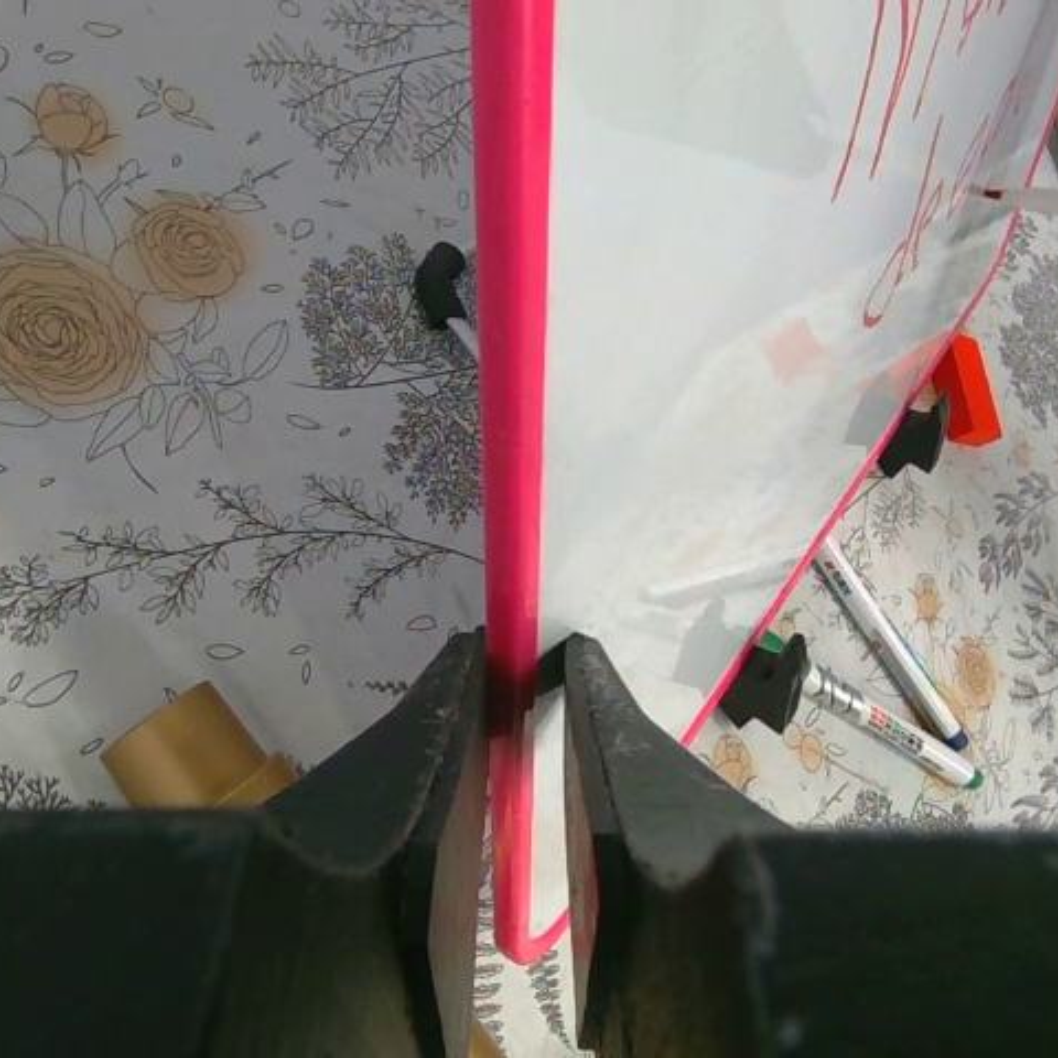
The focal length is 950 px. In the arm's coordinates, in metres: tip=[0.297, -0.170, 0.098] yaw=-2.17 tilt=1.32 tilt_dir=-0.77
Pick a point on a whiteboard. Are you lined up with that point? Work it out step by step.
Whiteboard: at (748, 247)
Going straight down, the gripper lands at: (306, 742)
Error right in the picture ≈ 0.010 m
Error up in the picture ≈ 0.054 m
Picture right, in the arm's axes = (cos(yaw), sin(yaw)) = (cos(-2.17), sin(-2.17)) = (-0.564, -0.826)
Picture up, in the arm's axes = (-sin(yaw), cos(yaw)) = (0.826, -0.564)
Move = error right × picture right + error up × picture up = 0.010 × (-0.564, -0.826) + 0.054 × (0.826, -0.564) = (0.039, -0.039) m
Target = tip + move = (0.297, -0.170) + (0.039, -0.039) = (0.336, -0.209) m
Length of the move = √(0.039² + (-0.039)²) = 0.055 m
Lined up (within 0.02 m)? 0.055 ≥ 0.02, so no
